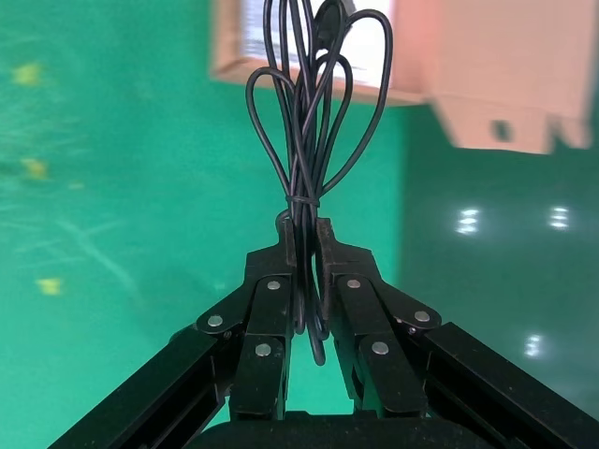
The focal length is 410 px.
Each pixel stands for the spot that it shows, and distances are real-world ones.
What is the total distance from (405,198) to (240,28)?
0.755 ft

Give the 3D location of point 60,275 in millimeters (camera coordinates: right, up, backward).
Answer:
(-158, -34, -259)

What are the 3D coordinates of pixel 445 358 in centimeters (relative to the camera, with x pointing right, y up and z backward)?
(3.2, -3.0, -9.1)

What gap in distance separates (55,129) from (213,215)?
12.1 cm

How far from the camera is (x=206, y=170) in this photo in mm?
308

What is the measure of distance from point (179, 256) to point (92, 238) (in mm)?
62

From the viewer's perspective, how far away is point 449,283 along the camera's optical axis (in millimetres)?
490

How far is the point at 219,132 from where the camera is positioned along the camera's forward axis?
1.017ft

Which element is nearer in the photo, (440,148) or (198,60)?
(198,60)

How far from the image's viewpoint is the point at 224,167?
315 millimetres

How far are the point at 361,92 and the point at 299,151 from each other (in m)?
0.231

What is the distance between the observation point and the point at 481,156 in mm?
492

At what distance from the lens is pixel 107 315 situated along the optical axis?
10.97 inches

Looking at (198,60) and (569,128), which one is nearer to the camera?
(198,60)

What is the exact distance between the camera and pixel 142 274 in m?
0.289

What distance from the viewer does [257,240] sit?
337 millimetres

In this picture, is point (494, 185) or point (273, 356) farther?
point (494, 185)

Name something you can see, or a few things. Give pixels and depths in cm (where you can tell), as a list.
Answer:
- box (517, 84): 37.8 cm
- cord (314, 121)
